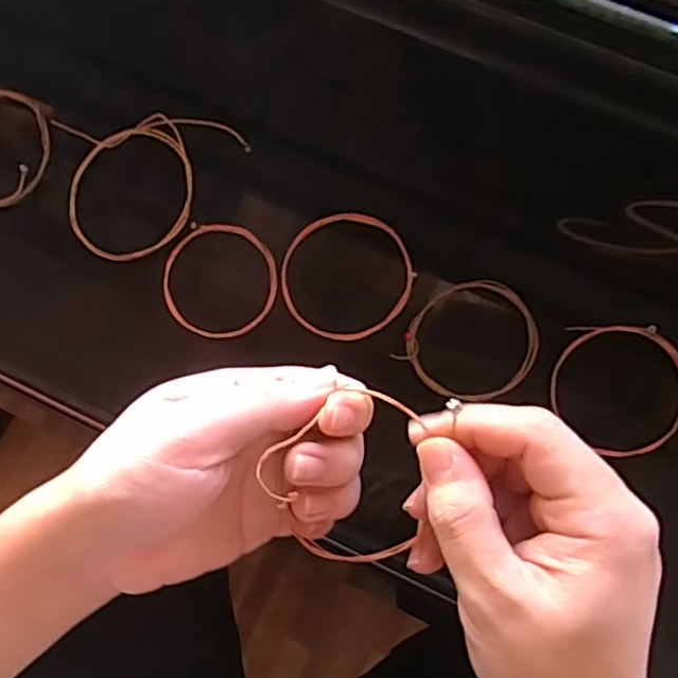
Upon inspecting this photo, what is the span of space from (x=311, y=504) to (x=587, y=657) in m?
0.099

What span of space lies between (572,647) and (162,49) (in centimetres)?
43.9

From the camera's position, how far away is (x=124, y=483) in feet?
0.661

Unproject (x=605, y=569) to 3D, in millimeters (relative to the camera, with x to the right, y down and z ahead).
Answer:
(79, 71, 205)

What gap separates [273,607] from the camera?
39.60 inches

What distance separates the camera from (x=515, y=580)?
0.210 metres

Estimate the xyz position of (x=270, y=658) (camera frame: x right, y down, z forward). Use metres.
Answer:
(-0.108, 0.517, 0.977)

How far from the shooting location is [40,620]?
0.228 m

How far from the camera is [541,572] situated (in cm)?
21.5

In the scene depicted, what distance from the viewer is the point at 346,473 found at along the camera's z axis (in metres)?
0.235

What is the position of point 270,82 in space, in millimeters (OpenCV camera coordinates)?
(-49, -155, 453)

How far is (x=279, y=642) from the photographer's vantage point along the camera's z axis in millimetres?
986

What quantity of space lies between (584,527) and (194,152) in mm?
372

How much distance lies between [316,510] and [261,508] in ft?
0.108

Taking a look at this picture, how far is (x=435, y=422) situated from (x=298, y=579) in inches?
34.09

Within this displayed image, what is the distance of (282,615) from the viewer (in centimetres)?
100.2

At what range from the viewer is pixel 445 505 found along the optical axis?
219mm

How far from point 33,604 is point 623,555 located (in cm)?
20.4
